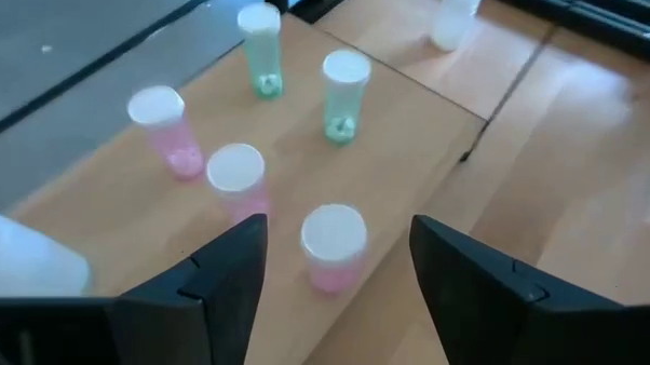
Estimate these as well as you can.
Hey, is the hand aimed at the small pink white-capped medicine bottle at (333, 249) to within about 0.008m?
no
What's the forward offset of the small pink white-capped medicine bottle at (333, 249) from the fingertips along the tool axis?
About 2.2cm.
